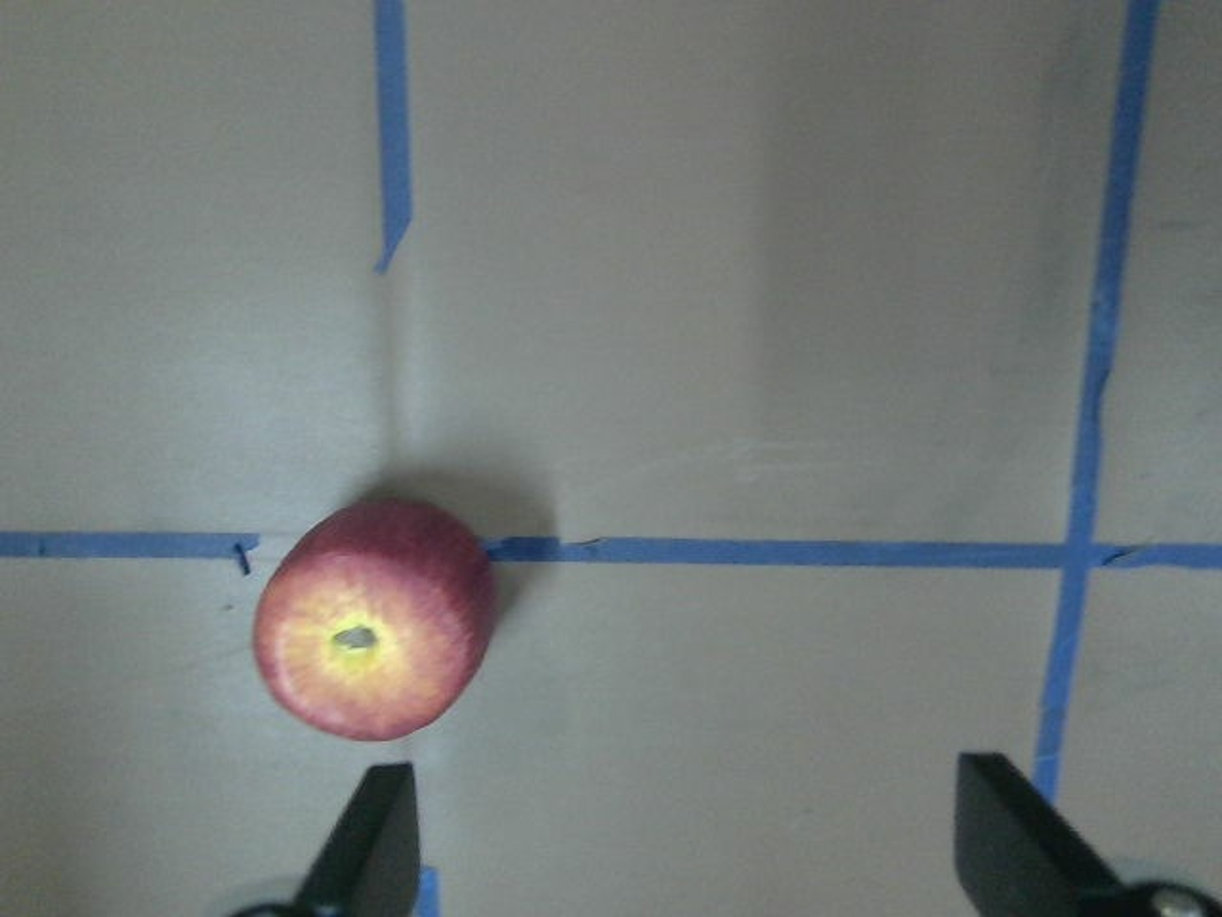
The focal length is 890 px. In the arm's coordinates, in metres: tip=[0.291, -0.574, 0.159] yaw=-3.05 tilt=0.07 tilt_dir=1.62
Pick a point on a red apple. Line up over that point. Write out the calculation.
Red apple: at (375, 610)
Spot straight below the gripper: (649, 535)
Offset right in the image ≈ -0.085 m
Offset up in the image ≈ -0.005 m
Image right, in the arm's axes = (cos(yaw), sin(yaw)) = (cos(-3.05), sin(-3.05)) = (-0.996, -0.091)
Image up, in the arm's axes = (-sin(yaw), cos(yaw)) = (0.091, -0.996)
Move = offset right × image right + offset up × image up = -0.085 × (-0.996, -0.091) + (-0.005) × (0.091, -0.996) = (0.084, 0.013) m
Target = tip + move = (0.291, -0.574) + (0.084, 0.013) = (0.375, -0.561) m
Length of the move = √(0.084² + 0.013²) = 0.085 m
Already lined up (within 0.02 m)? 0.085 ≥ 0.02, so no
